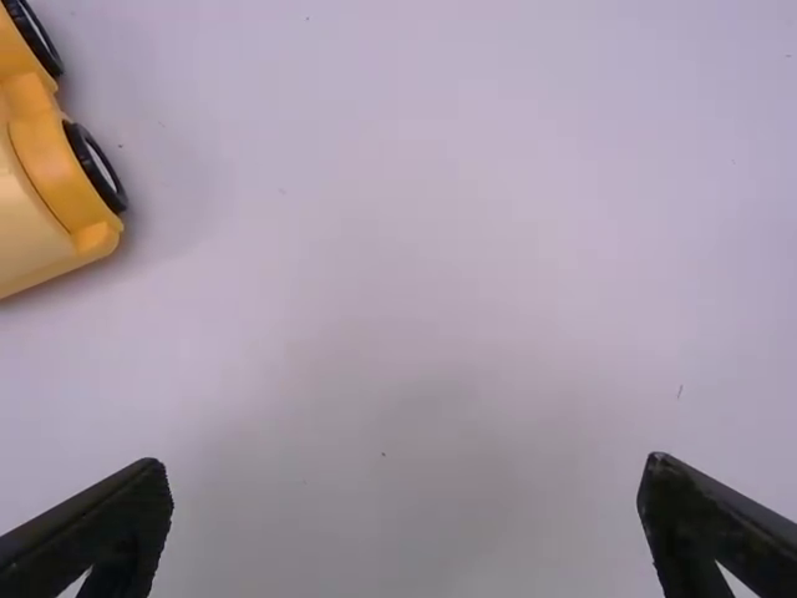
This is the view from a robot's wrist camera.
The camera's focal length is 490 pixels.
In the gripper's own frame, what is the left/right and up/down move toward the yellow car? Left 9.1 centimeters and up 4.4 centimeters.
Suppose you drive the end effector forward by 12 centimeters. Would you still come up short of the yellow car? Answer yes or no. No.
